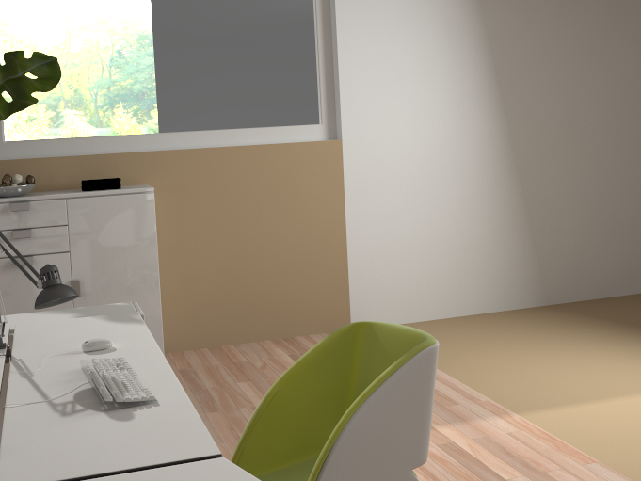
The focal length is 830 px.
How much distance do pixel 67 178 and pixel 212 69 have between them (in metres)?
1.18

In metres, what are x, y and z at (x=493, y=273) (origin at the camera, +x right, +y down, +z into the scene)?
(1.24, 0.23, 6.08)

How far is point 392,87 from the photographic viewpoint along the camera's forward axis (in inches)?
223

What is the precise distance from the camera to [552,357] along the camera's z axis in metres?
4.95

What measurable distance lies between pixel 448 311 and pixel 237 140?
1.94m

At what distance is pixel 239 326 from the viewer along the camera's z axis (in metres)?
5.50

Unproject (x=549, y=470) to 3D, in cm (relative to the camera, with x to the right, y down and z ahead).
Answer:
(90, 90, 342)

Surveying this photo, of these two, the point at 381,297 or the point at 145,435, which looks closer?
the point at 145,435

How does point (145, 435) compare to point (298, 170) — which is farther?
point (298, 170)

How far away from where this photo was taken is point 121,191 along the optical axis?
4.78 meters

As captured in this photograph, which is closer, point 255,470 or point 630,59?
point 255,470

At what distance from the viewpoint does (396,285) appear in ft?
19.2

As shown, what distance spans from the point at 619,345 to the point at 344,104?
2281 mm

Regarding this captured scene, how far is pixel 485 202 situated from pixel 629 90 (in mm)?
1454

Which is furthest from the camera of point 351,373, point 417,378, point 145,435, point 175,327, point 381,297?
point 381,297

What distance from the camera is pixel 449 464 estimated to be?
11.5ft

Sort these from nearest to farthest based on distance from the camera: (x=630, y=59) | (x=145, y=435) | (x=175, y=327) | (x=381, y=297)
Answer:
(x=145, y=435), (x=175, y=327), (x=381, y=297), (x=630, y=59)

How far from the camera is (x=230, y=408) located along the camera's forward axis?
4.27 meters

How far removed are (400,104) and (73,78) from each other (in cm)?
219

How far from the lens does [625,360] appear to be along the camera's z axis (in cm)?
484

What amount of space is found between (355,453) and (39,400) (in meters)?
0.88

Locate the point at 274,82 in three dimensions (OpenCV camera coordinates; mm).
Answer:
(-309, -1062, 5495)

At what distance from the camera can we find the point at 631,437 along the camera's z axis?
3.72m
